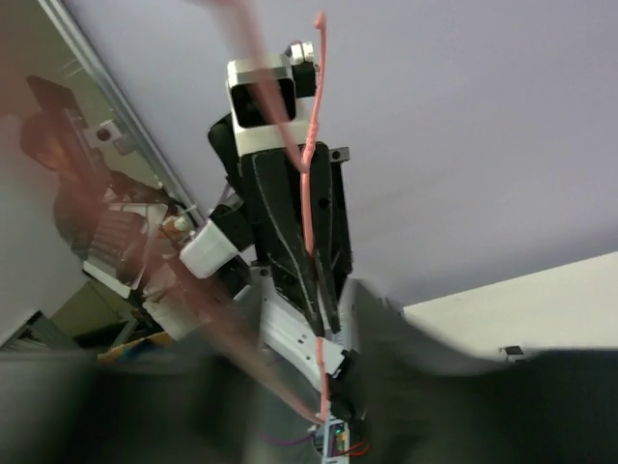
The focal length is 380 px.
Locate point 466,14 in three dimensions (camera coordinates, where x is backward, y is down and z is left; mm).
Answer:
(-577, -343, -238)

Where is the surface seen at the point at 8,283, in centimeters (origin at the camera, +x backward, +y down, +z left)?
(-76.7, 9.7, 62.5)

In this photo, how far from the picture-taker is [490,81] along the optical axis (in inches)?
24.48

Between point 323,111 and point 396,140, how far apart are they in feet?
0.47

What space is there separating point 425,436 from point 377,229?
748 millimetres

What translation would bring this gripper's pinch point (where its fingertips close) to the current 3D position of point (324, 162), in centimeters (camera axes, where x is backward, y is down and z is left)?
(-10.4, -6.8, -1.0)

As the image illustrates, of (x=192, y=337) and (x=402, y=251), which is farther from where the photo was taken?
(x=402, y=251)

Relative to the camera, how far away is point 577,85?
612 millimetres

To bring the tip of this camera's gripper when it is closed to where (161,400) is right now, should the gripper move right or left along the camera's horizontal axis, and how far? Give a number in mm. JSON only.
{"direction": "left", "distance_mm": 17}

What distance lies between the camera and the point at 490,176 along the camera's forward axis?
70.5cm

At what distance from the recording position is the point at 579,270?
2.316 ft

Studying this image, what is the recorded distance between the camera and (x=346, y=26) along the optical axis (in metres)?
0.60

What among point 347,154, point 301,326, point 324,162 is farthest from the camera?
point 301,326

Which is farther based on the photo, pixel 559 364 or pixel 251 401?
pixel 251 401

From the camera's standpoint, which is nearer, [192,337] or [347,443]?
[192,337]

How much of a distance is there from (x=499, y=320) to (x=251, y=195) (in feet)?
1.97

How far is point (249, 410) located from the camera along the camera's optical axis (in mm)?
91

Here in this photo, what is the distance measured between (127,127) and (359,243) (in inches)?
20.15

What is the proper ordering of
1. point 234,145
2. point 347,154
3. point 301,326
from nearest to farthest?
point 347,154
point 234,145
point 301,326

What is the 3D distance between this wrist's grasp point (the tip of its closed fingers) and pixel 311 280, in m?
0.07

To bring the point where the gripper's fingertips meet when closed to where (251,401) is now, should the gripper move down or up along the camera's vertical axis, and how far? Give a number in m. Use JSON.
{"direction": "down", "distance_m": 0.022}

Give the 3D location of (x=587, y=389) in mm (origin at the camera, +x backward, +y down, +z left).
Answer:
(-32, 13, -23)

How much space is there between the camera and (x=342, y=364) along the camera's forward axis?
0.56 metres

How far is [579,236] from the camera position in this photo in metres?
0.75

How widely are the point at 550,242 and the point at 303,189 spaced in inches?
28.03

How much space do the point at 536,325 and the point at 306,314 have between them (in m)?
0.59

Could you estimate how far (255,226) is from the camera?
0.28m
